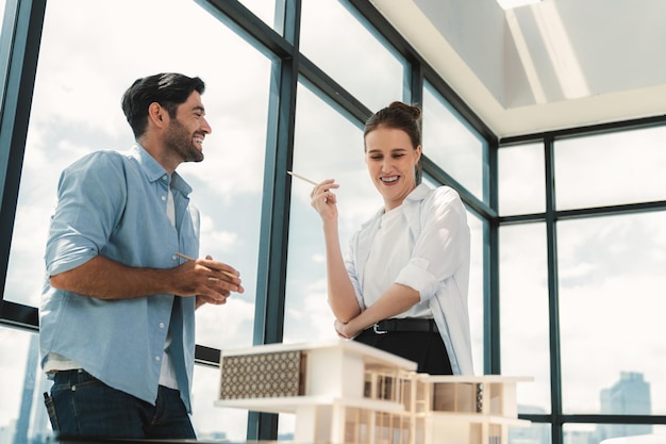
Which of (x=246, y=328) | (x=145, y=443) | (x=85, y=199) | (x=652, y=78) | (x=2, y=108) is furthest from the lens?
(x=652, y=78)

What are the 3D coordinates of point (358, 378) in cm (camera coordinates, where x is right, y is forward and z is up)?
(4, 116, -22)

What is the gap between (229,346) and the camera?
2.77 metres

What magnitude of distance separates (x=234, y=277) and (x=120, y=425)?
15.0 inches

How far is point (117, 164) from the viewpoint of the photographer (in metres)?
1.76

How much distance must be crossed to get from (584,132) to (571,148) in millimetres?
128

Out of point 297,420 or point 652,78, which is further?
point 652,78

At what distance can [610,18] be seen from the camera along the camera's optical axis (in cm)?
479

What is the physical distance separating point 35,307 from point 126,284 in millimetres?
482

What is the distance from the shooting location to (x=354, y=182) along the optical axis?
3621 millimetres

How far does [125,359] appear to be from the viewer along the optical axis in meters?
1.64

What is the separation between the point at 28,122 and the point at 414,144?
966 millimetres

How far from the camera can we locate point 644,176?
16.5ft

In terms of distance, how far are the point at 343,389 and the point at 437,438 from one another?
344 mm

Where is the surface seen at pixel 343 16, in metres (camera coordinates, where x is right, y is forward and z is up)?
(0.05, 3.76, 0.94)

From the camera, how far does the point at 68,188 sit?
5.50 feet

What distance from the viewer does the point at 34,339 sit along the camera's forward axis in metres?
2.02

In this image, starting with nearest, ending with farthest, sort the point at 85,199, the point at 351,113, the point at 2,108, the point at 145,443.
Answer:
the point at 145,443 < the point at 85,199 < the point at 2,108 < the point at 351,113

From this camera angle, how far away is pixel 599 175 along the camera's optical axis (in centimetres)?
518

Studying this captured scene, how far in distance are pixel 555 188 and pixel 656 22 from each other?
3.86 ft

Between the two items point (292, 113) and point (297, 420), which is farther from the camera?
point (292, 113)

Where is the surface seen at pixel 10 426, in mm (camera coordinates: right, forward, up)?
(-769, 1952, -486)

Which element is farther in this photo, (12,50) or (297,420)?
(12,50)
